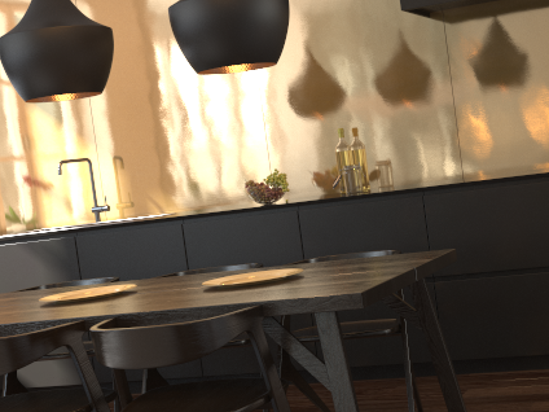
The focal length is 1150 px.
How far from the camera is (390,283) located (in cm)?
346

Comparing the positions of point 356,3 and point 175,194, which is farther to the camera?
point 175,194

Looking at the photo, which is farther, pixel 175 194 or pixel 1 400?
pixel 175 194

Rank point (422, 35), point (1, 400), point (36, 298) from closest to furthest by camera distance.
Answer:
point (1, 400) < point (36, 298) < point (422, 35)

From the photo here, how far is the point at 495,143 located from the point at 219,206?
1607mm

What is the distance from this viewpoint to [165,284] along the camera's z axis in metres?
4.36

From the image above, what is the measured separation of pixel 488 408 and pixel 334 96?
7.21 feet

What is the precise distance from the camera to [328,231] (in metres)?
5.45

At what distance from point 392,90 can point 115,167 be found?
1.73m

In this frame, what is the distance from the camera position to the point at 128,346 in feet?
10.5

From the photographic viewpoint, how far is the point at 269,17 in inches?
149

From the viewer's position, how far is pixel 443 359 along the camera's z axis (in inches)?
166

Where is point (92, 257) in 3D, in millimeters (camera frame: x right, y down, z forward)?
(-935, 265, 5977)

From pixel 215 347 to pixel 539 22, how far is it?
318 centimetres

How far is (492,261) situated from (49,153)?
2.93 m

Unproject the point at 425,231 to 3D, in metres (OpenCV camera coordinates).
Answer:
(0.70, 0.12, 5.26)

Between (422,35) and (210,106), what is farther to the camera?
(210,106)

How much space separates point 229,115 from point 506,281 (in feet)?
6.53

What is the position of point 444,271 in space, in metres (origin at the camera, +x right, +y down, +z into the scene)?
(0.79, 0.30, 5.24)

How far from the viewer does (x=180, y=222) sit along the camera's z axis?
578cm

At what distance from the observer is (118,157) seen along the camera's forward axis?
21.9ft

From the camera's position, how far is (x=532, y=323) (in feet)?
16.7

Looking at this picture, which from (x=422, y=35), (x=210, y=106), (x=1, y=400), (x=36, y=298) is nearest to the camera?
(x=1, y=400)
